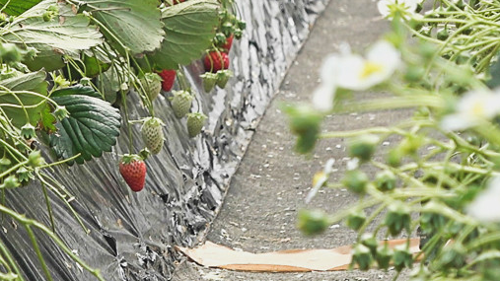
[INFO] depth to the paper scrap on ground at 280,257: 1.77 metres
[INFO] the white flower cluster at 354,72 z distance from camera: 0.87 metres
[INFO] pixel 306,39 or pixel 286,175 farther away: Pixel 306,39
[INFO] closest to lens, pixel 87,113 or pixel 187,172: Pixel 87,113
